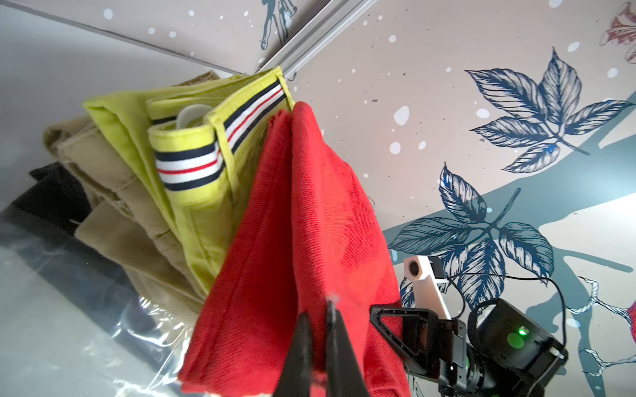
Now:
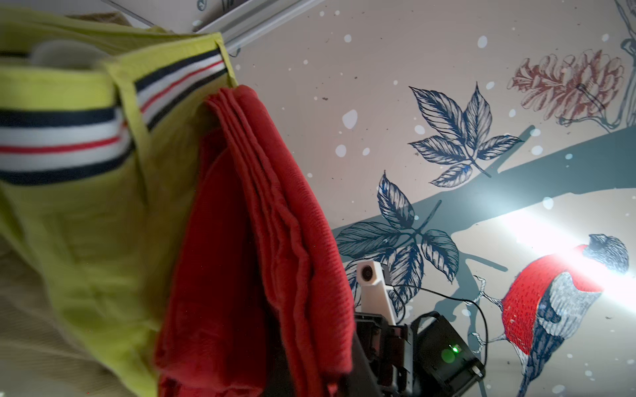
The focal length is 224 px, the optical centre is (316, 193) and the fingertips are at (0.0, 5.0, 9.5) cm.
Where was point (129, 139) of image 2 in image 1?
[222, 160]
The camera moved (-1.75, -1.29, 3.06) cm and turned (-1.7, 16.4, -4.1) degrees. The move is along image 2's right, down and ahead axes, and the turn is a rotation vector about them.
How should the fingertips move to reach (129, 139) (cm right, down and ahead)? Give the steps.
Match in image 1: (222, 160)
Lens distortion: small
Corrected for the turn = (222, 160) rotated by (1.7, -16.4, 4.1) degrees = (136, 136)
Disparity in x = 136 - 129 = 7 px, too small to triangulate
Estimated depth ~ 8.2 cm
Right of the camera = (x - centre x) * depth / focal length = (129 - 316) * 8.2 / 224 = -6.8 cm
Down from the camera = (y - centre y) * depth / focal length = (139 - 193) * 8.2 / 224 = -2.0 cm
Offset = (right, down, depth) - fingertips = (-6.8, -2.0, 8.2) - (0.0, 5.0, 9.5) = (-6.8, -7.0, -1.3) cm
If I closed now, would that point be between the fingertips? no
